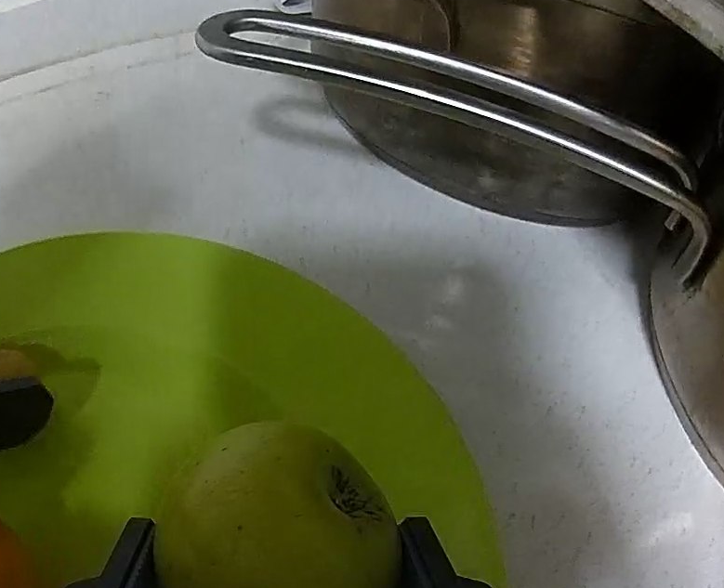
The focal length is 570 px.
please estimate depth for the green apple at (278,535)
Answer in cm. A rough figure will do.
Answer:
9
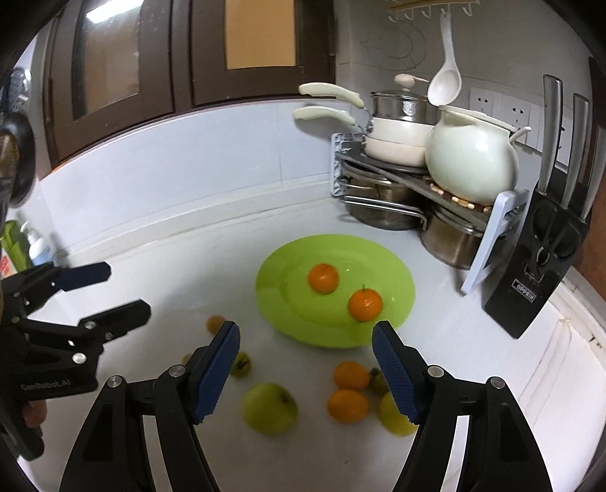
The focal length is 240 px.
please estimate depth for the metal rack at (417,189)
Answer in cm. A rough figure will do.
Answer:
33
